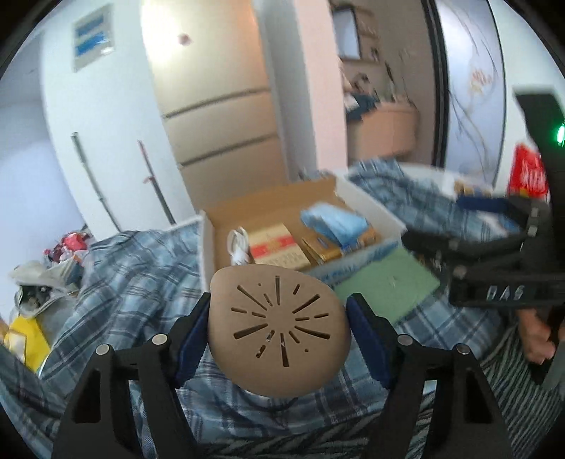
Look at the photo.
which is nearer, pixel <284, 404> or pixel <378, 138>
Answer: pixel <284, 404>
which is nearer, pixel <157, 138> or pixel <417, 159>
Answer: pixel <157, 138>
which is nearer, pixel <361, 179> or pixel <368, 380>
Answer: pixel <368, 380>
Can you estimate how far pixel <284, 404> is from pixel <361, 179>, in cm?
Answer: 37.4 centimetres
